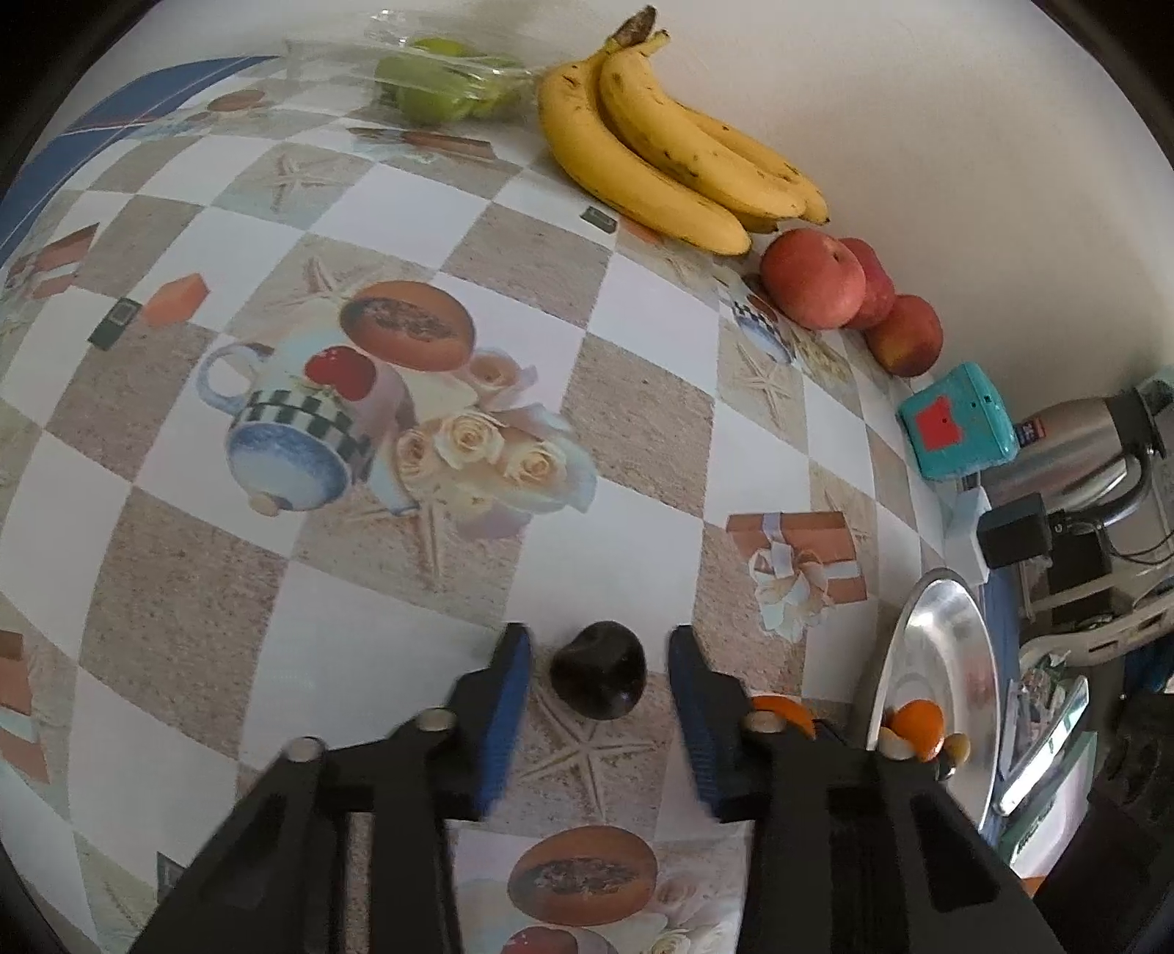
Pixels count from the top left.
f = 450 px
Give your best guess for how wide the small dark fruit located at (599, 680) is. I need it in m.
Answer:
It's about 0.027 metres across.
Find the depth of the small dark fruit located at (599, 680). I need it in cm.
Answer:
Its depth is about 11.4 centimetres.
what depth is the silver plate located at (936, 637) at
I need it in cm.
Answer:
That's 23.3 centimetres.
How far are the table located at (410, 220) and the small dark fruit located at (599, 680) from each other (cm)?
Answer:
Around 19.6 centimetres, point to point.
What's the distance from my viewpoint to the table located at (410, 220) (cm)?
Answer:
Approximately 15.4 centimetres.
